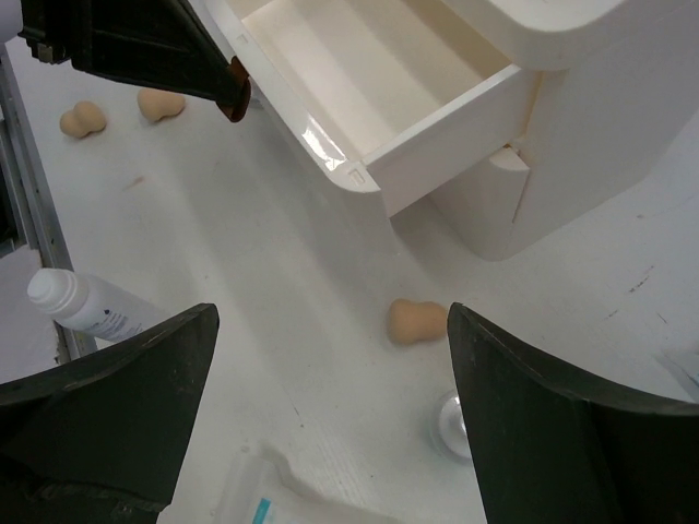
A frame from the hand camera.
With the drawer at pixel (397, 97) as the reference, the white bottle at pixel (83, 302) lies to the left in the picture.
Along the image's vertical axis, the white bottle is displaced from the drawer at pixel (397, 97) in this direction: down.
